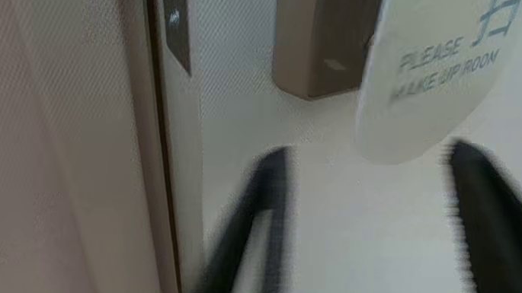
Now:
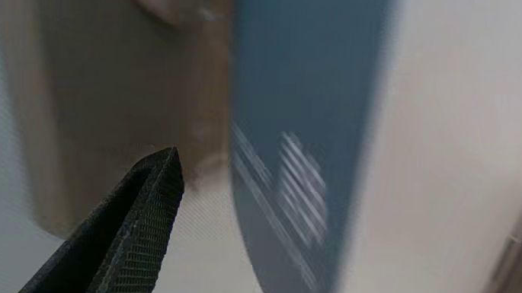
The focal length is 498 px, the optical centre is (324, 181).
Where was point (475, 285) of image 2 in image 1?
out of view
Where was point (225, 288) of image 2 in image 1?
[384, 189]
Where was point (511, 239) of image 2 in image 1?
out of view
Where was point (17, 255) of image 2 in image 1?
[241, 111]
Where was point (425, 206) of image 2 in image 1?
out of view
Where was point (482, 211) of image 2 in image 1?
out of view
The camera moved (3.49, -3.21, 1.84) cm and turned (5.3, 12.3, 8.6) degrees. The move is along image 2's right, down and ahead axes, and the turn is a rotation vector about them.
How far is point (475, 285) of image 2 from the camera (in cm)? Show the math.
Match in image 1: out of view, so can't triangulate
Depth by eye ≈ 99.9 cm
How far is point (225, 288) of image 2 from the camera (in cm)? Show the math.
Match in image 1: (384, 189)
Lens distortion: small
Without the rotation = (384, 189) rotated by (-5.3, -12.3, -8.6) degrees = (281, 234)
Shift in x = 281 − 225 = 56 px
Pixels from centre = 281 − 324 = -43 px
Depth = (focal length × move right − pixels from centre × move ahead) / shift = (498 × 3.49 − (-43) × 1.84) / 56 = (1738.02 − (-79.12)) / 56 = 1817.14 / 56 = 32.4 cm
